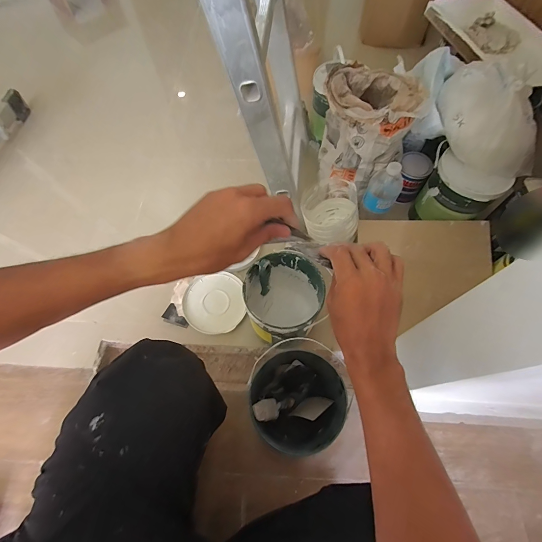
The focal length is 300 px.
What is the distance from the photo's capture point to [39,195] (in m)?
1.106

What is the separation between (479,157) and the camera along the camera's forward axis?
0.692 m

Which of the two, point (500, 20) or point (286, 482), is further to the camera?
point (500, 20)

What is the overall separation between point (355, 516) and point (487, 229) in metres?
0.761

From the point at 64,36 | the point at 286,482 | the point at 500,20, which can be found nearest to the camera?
the point at 286,482

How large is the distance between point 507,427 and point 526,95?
2.444ft

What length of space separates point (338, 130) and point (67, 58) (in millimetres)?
1402

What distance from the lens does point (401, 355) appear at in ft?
1.812

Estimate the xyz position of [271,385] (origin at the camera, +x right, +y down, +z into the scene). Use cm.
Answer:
(0.2, 25.5, 66.5)

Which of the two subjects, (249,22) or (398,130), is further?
(398,130)

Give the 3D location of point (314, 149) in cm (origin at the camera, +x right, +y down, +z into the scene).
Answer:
(15.6, -43.4, 106.9)

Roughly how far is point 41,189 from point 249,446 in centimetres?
114.4

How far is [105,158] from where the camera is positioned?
1113 millimetres

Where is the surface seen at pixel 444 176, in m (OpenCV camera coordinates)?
(0.434, -0.238, 0.748)

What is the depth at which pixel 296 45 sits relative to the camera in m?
1.031

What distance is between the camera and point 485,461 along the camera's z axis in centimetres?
64.9

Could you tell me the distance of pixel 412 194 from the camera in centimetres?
91.6

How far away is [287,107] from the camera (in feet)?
2.866

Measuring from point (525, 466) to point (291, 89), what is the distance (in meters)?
1.075

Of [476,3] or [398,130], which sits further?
[476,3]

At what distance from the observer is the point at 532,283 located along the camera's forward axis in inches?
11.71

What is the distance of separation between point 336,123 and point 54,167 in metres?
1.005

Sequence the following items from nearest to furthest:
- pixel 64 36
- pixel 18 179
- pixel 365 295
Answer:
pixel 365 295 < pixel 18 179 < pixel 64 36
